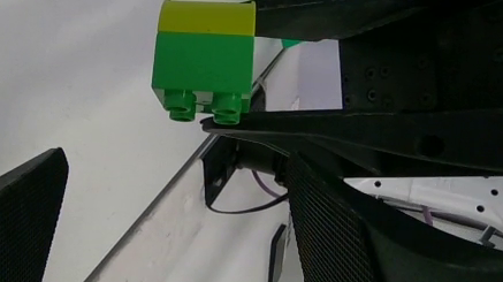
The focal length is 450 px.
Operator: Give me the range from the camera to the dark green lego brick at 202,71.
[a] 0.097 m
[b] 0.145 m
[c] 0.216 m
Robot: b
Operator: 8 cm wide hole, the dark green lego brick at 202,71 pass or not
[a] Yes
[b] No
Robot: a
